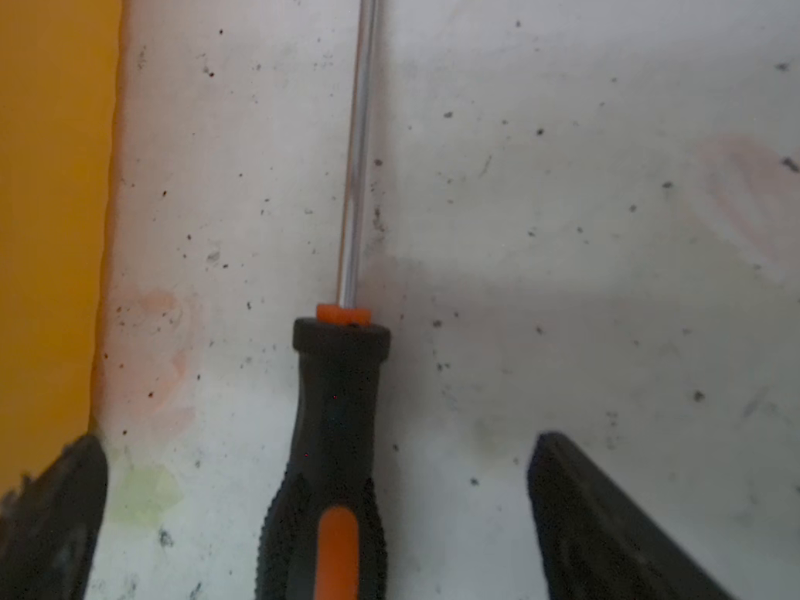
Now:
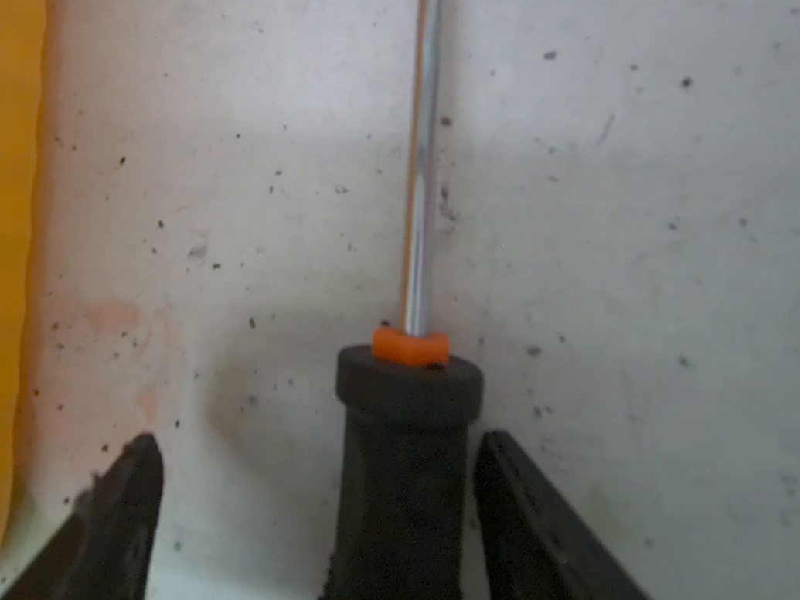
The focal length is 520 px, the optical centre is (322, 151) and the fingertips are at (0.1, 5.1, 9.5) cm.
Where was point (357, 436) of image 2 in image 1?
[302, 374]
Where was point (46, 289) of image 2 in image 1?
[113, 284]
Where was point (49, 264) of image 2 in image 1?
[115, 266]
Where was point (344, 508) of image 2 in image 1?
[295, 430]
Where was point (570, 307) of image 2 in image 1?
[462, 292]
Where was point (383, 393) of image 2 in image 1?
[319, 344]
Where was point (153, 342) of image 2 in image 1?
[183, 319]
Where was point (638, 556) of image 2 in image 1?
[509, 470]
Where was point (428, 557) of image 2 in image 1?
[348, 451]
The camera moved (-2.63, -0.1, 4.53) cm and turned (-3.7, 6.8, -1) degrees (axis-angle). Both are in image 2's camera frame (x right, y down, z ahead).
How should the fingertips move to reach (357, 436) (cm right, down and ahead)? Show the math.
Same point in image 1: (302, 374)
Lens distortion: small
Without the rotation = (302, 374) rotated by (3.7, -6.8, 1) degrees = (237, 337)
Disparity in x = 237 − 357 = -120 px
Pixels from centre = 237 − 322 = -85 px
Depth = (focal length × move right − pixels from centre × move ahead) ÷ disparity = (520 × (-2.63) − (-85) × 4.53) ÷ (-120) = (-1367.6 − (-385.05)) ÷ (-120) = -982.55 ÷ (-120) = 8.2 cm
Right of the camera ≈ 0.6 cm
Down from the camera ≈ 4.2 cm
From the fingertips = (right, down, depth) − fingertips = (0.6, 4.2, 8.2) − (0.1, 5.1, 9.5) = (0.5, -0.9, -1.3) cm
Between the fingers? maybe
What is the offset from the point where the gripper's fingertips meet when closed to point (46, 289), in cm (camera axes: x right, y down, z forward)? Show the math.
Same point in image 1: (113, 284)
Lens distortion: small, but non-square pixels can throw off triangulation
Depth ≈ 11.6 cm
Right of the camera ≈ -6.1 cm
Down from the camera ≈ 2.9 cm
From the fingertips = (right, down, depth) − fingertips = (-6.1, 2.9, 11.6) − (0.1, 5.1, 9.5) = (-6.2, -2.2, 2.1) cm
Between the fingers? no
